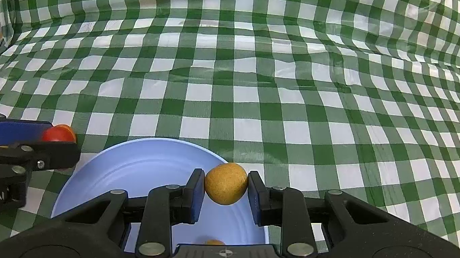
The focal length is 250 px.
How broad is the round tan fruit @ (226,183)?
0.024 metres
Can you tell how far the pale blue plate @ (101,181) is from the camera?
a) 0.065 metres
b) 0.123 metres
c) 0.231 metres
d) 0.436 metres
c)
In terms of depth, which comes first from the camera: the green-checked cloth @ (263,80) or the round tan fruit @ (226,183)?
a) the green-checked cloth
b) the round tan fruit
b)
